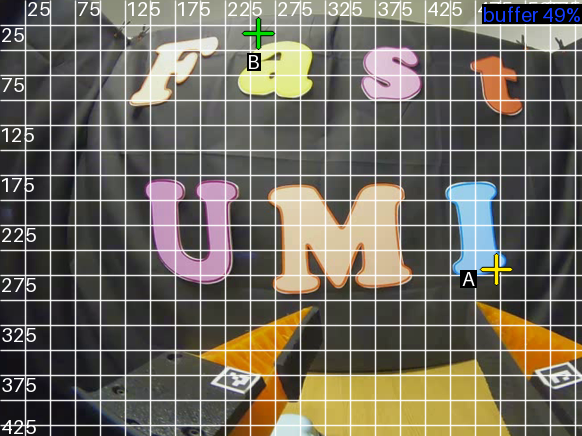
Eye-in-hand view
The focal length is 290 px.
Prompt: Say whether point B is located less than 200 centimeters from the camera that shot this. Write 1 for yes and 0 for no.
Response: 1

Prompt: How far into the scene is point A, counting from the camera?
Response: ~61.1 centimeters

